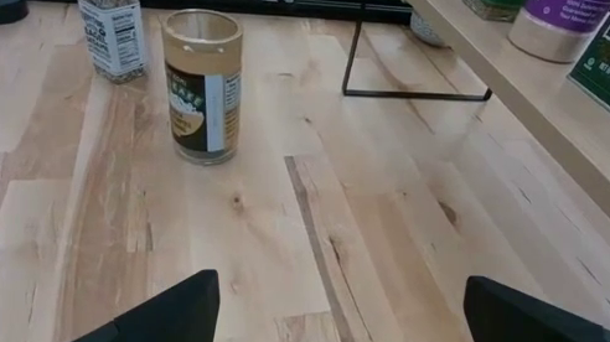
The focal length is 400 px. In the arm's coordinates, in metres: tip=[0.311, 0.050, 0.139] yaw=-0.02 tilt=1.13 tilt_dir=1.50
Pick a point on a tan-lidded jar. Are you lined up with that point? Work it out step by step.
Tan-lidded jar: pixel (203, 86)
Going straight down, the gripper lands: below the picture
Error right in the picture ≈ -0.082 m
Error up in the picture ≈ 0.217 m
Picture right, in the arm's axes = (cos(yaw), sin(yaw)) = (cos(-0.02), sin(-0.02)) = (1.000, -0.020)
Picture up, in the arm's axes = (-sin(yaw), cos(yaw)) = (0.020, 1.000)
Move = error right × picture right + error up × picture up = -0.082 × (1.000, -0.020) + 0.217 × (0.020, 1.000) = (-0.078, 0.219) m
Target = tip + move = (0.311, 0.050) + (-0.078, 0.219) = (0.233, 0.269) m
Distance to move = √((-0.078)² + 0.219²) = 0.232 m
Lined up (within 0.02 m)? 0.232 ≥ 0.02, so no
